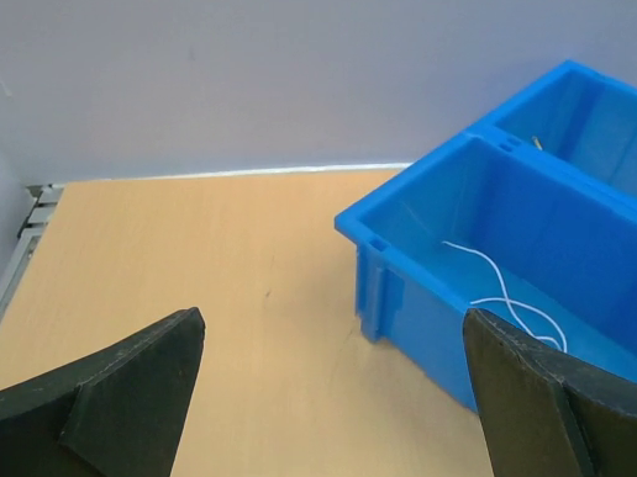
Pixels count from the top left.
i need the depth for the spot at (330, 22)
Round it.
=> 42 centimeters.
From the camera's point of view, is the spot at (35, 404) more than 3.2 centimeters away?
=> Yep.
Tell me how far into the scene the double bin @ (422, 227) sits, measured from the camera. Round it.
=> 39 centimeters.
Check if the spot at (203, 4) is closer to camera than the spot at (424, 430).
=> Nope.
